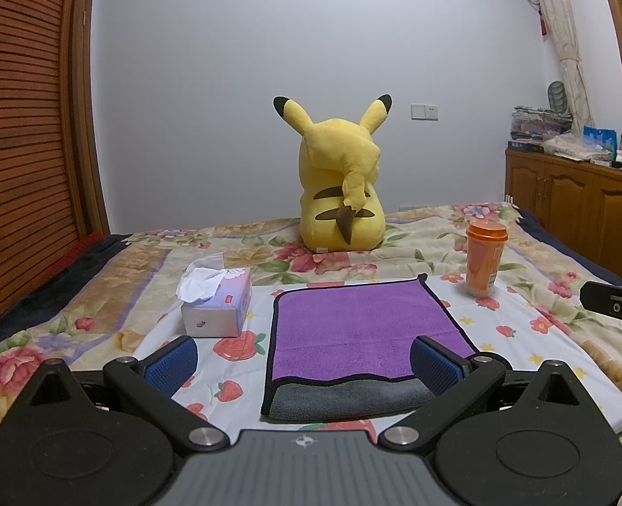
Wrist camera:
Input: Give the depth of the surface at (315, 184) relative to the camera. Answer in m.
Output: 0.89
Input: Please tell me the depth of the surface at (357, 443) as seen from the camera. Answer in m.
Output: 0.06
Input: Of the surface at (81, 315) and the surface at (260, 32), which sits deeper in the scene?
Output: surface at (260, 32)
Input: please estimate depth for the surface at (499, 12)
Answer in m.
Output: 1.48
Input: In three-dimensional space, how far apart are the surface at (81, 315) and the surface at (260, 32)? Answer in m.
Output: 1.68
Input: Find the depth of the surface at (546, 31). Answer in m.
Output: 1.42
